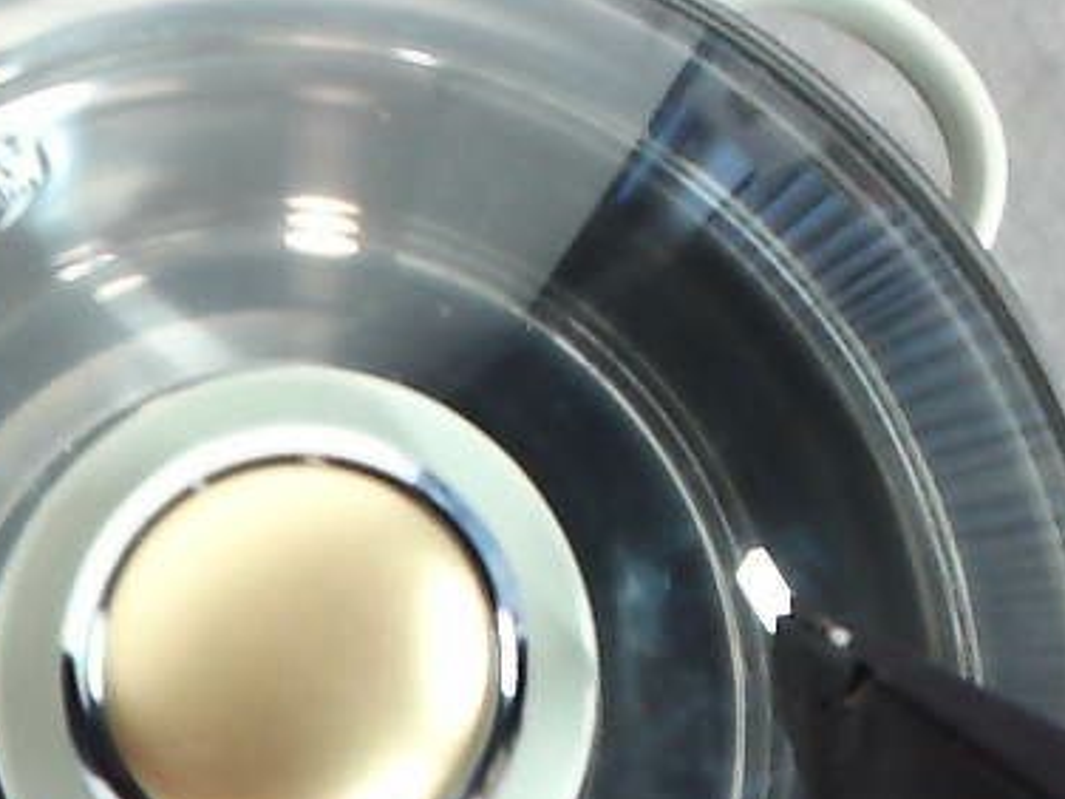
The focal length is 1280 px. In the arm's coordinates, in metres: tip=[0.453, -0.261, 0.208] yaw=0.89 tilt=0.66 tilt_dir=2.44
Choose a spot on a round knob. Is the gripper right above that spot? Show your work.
Round knob: pixel (301, 647)
Going straight down, the gripper lands at: (343, 647)
Error right in the picture: about -0.004 m
Error up in the picture: about -0.001 m
Picture right, in the arm's axes = (cos(yaw), sin(yaw)) = (cos(0.89), sin(0.89)) = (0.629, 0.777)
Picture up, in the arm's axes = (-sin(yaw), cos(yaw)) = (-0.777, 0.629)
Move = error right * picture right + error up * picture up = -0.004 * (0.629, 0.777) + (-0.001) * (-0.777, 0.629) = (-0.002, -0.004) m
Goal = tip + move = (0.453, -0.261) + (-0.002, -0.004) = (0.451, -0.265) m
Distance to move = sqrt((-0.002)^2 + (-0.004)^2) = 0.004 m
Lined up (within 0.02 m)? 0.004 < 0.02, so yes
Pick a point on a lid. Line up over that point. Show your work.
Lid: pixel (157, 202)
Going straight down, the gripper lands at: (343, 647)
Error right in the picture: about -0.032 m
Error up in the picture: about 0.087 m
Picture right, in the arm's axes = (cos(yaw), sin(yaw)) = (cos(0.89), sin(0.89)) = (0.629, 0.777)
Picture up, in the arm's axes = (-sin(yaw), cos(yaw)) = (-0.777, 0.629)
Move = error right * picture right + error up * picture up = -0.032 * (0.629, 0.777) + 0.087 * (-0.777, 0.629) = (-0.088, 0.030) m
Goal = tip + move = (0.453, -0.261) + (-0.088, 0.030) = (0.365, -0.231) m
Distance to move = sqrt((-0.088)^2 + 0.030^2) = 0.093 m
Lined up before the move (within 0.02 m)? 0.093 >= 0.02, so no
